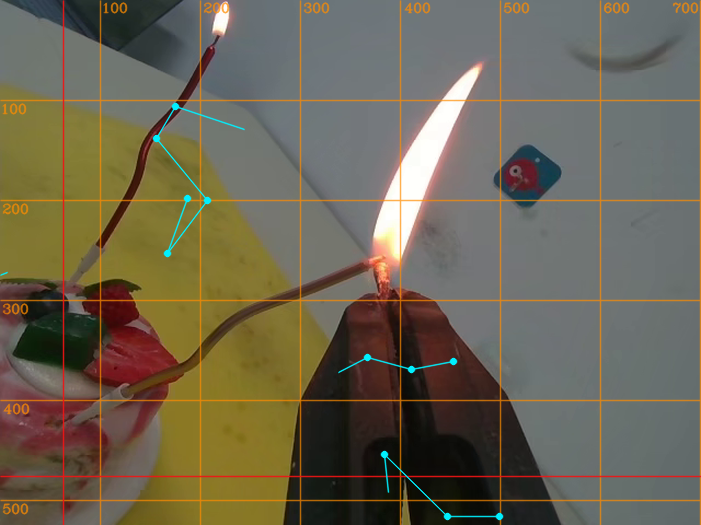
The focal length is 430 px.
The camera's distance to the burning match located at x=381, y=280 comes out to 4.2 inches.
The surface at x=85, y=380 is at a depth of 6.1 inches.
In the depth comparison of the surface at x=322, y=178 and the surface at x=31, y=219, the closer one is the surface at x=31, y=219.
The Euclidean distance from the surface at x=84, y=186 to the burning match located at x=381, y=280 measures 13.4 inches.
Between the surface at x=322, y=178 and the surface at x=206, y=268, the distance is 17.3 inches.
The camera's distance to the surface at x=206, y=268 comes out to 15.2 inches.
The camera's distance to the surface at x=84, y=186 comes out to 13.8 inches.
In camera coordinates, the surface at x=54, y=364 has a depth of 5.9 inches.
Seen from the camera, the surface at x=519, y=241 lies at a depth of 23.8 inches.
